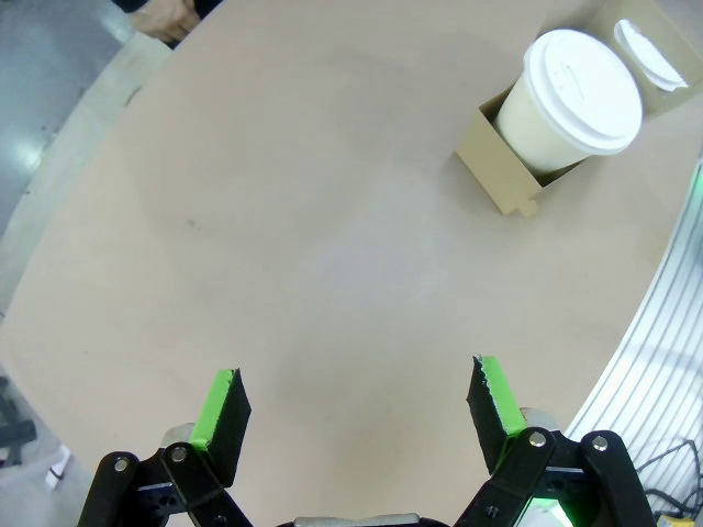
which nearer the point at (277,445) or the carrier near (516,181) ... carrier near (516,181)
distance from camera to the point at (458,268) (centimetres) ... 36.8
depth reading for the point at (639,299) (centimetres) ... 36.0
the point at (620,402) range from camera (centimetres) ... 48.0
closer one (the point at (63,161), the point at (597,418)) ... point at (597,418)
